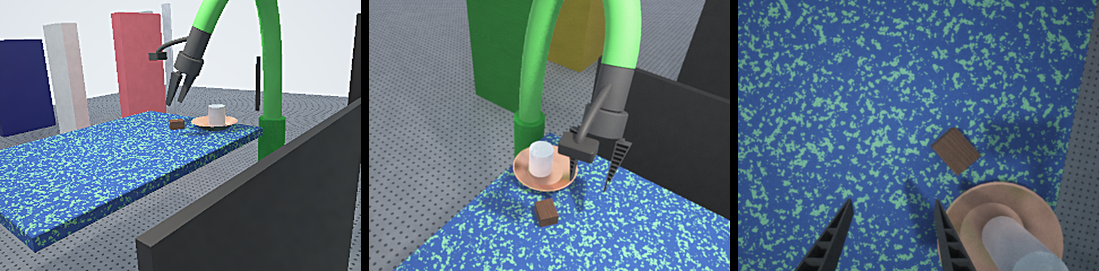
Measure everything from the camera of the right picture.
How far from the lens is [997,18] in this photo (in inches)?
9.03

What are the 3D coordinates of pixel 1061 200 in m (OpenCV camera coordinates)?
(0.745, 0.342, 0.911)

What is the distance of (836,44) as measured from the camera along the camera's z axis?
22.2cm

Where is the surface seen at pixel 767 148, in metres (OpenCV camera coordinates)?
(-0.221, 0.019, 0.221)

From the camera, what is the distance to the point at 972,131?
0.230 metres

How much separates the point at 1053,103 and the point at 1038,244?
0.579 feet

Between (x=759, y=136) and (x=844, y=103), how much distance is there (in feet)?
0.439

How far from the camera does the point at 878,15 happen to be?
22.4 centimetres

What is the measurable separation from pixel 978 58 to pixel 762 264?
427 mm

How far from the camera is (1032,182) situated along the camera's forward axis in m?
0.234

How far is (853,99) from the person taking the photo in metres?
0.224

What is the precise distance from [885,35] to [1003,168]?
0.810 feet

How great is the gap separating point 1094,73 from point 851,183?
1277 mm

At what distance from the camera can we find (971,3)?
0.747 feet

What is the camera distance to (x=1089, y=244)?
0.919 metres

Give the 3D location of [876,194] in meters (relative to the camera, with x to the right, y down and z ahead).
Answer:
(-0.061, 0.083, 0.227)

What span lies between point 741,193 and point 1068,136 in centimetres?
47.0

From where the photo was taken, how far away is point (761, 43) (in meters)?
0.219
